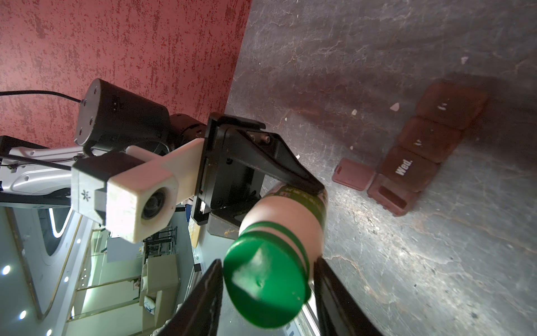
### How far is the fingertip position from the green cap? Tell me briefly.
It measures 1.1 cm.

